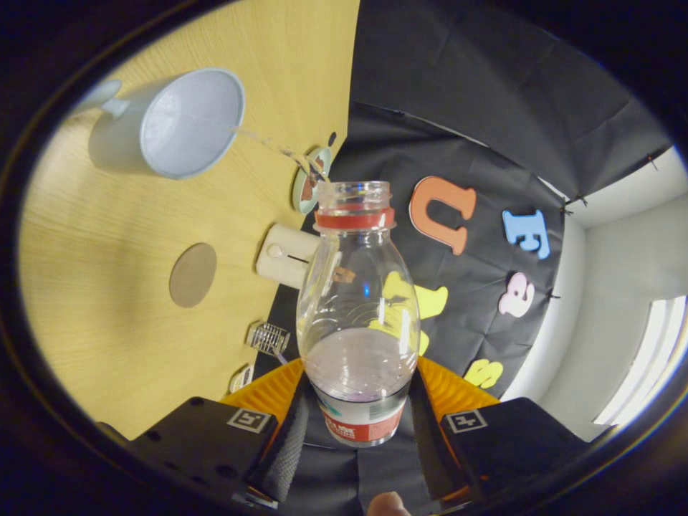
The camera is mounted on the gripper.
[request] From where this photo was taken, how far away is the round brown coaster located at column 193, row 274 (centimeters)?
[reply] approx. 28.5 cm
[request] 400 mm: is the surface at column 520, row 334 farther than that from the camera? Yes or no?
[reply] yes
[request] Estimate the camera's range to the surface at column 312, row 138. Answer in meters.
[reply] approx. 0.500 m
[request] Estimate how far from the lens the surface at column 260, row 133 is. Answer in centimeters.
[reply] approx. 30.4 cm
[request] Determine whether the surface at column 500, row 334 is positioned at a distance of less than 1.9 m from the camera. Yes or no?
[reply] yes
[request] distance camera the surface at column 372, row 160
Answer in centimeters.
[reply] approx. 88.0 cm
